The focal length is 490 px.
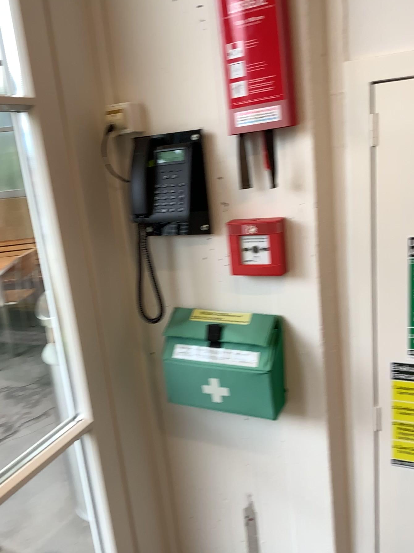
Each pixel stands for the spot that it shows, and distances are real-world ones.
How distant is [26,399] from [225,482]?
77cm

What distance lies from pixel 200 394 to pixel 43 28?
3.11 ft

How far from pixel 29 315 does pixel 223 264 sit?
26.7 inches

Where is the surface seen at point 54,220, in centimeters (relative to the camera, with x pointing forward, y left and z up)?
(114, 36, 13)

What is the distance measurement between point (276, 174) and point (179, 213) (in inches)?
9.6

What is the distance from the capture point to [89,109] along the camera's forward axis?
122 cm

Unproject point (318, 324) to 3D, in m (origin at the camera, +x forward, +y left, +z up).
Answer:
(1.19, -0.27, -0.12)

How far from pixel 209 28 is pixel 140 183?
0.38m

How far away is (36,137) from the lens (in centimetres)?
110

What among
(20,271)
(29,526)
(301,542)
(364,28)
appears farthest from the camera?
(29,526)

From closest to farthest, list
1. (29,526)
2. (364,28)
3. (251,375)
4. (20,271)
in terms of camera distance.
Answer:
(364,28) → (251,375) → (20,271) → (29,526)

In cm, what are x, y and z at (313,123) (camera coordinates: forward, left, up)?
(108, -23, 33)

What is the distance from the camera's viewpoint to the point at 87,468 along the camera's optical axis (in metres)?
1.34

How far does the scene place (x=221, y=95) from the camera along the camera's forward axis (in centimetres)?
113

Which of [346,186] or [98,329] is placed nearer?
[346,186]

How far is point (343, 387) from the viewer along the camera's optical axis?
1.26 meters

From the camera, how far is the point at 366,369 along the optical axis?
3.97 ft

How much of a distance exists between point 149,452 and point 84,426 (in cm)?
29

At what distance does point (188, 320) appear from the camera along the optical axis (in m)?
1.29

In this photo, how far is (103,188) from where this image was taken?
1.27 m

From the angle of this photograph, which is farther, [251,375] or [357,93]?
[251,375]

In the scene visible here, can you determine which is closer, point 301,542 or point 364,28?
point 364,28

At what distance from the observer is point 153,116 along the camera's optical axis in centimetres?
123
